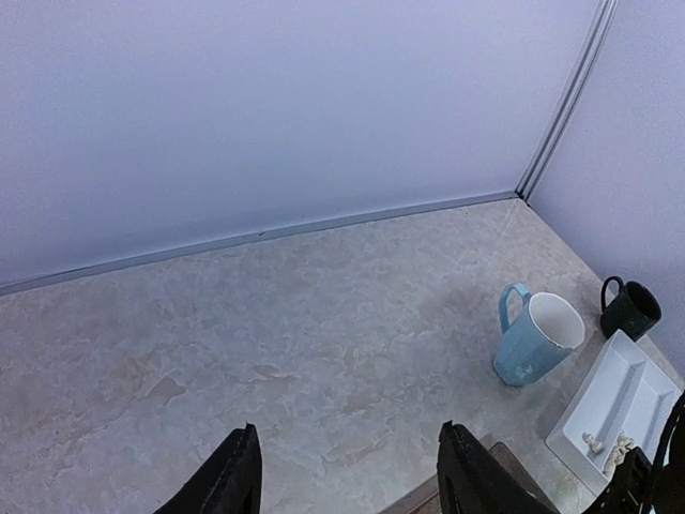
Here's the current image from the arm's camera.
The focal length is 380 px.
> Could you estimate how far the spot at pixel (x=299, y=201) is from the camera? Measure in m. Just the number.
0.577
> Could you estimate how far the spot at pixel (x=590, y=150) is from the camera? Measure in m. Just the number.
0.682
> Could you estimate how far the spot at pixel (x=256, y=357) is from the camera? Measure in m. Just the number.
0.410
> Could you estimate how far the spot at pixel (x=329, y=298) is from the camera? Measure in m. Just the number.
0.492
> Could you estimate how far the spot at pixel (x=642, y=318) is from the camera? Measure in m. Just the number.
0.468
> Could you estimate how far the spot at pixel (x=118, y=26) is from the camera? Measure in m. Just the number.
0.283
